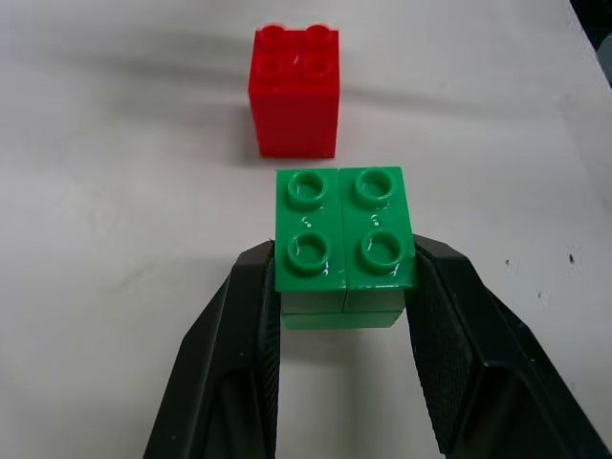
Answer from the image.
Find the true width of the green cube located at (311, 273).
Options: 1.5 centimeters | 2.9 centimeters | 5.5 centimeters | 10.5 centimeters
1.5 centimeters
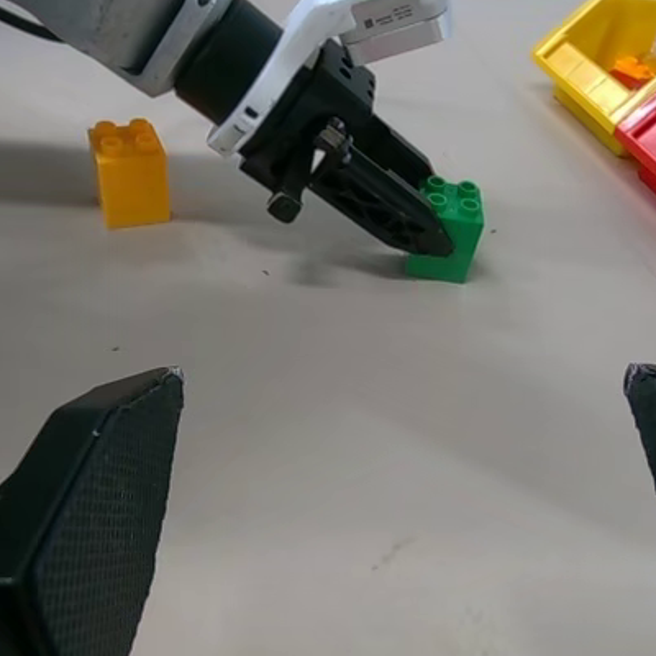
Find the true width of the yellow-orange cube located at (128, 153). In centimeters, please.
2.9 centimeters
